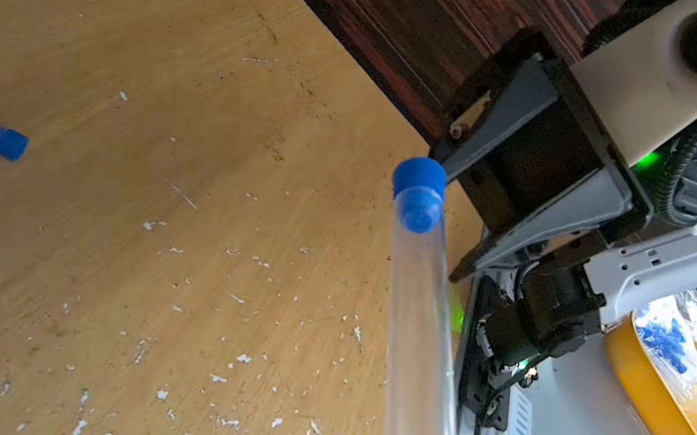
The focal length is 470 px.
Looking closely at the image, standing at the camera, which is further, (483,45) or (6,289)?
(483,45)

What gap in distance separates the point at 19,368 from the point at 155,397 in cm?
7.1

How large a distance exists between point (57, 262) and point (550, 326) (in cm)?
41.8

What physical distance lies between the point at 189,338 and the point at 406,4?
1.756 feet

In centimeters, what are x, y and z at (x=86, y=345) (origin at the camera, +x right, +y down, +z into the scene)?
(-15.2, 7.3, 30.1)

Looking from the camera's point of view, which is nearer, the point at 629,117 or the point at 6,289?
the point at 629,117

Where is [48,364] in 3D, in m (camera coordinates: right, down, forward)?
(-0.164, 0.078, 0.285)

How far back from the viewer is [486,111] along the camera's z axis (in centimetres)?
19.6

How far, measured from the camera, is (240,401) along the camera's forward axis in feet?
1.115

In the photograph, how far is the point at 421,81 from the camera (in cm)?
73.1

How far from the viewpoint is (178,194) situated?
39.6 centimetres

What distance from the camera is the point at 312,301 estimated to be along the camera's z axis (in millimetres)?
427

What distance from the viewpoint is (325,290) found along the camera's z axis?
44.5 centimetres

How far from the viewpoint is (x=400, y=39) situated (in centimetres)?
71.0

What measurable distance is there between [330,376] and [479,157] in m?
0.265

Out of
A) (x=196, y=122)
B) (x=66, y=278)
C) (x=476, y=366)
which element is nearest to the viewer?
(x=66, y=278)

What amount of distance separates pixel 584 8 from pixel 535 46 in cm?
50.7

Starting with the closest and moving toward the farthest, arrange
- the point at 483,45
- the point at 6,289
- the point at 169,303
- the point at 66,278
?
the point at 6,289 → the point at 66,278 → the point at 169,303 → the point at 483,45

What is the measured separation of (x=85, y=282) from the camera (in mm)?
319

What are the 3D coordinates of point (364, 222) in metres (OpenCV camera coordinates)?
(0.023, 0.007, 0.538)

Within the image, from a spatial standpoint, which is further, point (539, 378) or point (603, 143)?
point (539, 378)

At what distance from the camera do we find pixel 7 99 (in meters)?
0.352

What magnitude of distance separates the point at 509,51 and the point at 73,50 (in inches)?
13.75
